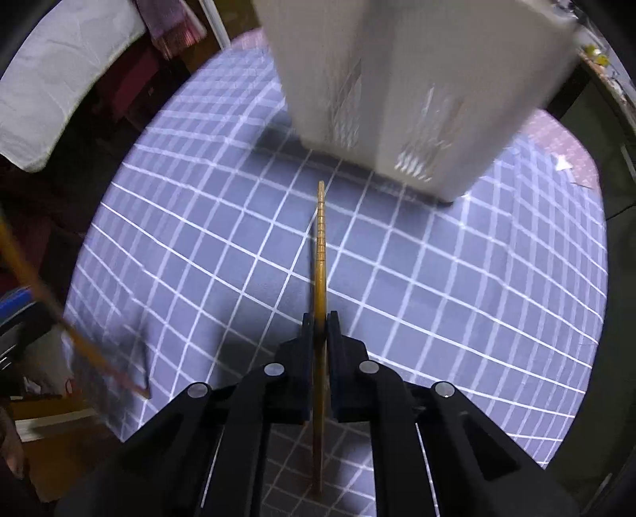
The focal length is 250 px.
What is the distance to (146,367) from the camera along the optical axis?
16.0cm

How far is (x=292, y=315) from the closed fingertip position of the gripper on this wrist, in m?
0.034

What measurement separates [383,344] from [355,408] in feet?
0.286

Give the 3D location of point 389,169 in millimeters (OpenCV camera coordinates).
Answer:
(52, -66, 159)

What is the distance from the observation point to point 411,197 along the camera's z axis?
0.545 ft

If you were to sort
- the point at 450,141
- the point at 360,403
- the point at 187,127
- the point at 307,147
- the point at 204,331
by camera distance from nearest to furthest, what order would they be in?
the point at 360,403
the point at 450,141
the point at 204,331
the point at 307,147
the point at 187,127

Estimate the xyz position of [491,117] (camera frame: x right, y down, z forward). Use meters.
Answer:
(0.077, -0.064, 0.073)

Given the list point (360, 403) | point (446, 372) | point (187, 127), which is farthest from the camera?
point (187, 127)

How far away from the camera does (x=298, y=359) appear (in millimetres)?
88

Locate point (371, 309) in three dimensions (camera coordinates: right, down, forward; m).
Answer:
(0.036, 0.030, 0.153)

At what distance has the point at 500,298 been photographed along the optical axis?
0.143 meters

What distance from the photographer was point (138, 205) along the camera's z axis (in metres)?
0.195

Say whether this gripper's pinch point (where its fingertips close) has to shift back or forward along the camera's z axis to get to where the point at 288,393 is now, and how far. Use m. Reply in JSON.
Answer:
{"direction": "back", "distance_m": 0.057}

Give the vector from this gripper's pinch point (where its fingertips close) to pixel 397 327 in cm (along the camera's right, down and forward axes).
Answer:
(5.2, 0.6, 2.0)

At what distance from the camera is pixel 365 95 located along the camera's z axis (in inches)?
4.03

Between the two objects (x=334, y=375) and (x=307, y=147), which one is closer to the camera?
(x=334, y=375)

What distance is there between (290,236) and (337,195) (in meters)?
0.045

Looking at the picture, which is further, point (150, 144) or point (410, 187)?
point (150, 144)

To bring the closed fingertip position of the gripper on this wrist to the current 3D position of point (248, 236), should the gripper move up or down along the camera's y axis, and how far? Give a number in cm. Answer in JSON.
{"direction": "up", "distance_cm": 5.5}

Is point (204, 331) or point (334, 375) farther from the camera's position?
point (204, 331)

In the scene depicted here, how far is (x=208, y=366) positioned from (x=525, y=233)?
27.6 centimetres

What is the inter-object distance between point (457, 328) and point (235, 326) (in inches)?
6.04

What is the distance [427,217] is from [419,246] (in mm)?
23

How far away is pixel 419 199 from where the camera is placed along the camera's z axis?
0.541 ft

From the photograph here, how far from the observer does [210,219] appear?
0.180 metres

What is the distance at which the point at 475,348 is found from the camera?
13.9cm

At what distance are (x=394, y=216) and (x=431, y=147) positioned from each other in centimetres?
5.9
